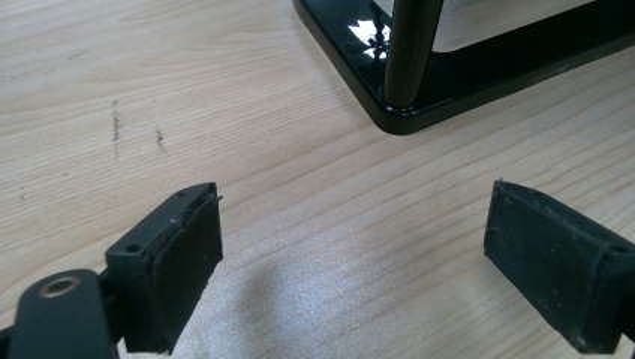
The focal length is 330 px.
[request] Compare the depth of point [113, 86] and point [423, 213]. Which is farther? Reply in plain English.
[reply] Point [113, 86] is further away.
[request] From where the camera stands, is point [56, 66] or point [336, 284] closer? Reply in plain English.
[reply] Point [336, 284] is nearer the lens.
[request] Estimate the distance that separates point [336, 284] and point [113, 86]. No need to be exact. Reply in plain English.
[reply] I'd say 17 cm.
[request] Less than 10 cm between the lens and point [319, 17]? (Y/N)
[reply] N.
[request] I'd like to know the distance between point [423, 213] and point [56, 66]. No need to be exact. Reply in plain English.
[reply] Straight line: 23 cm.
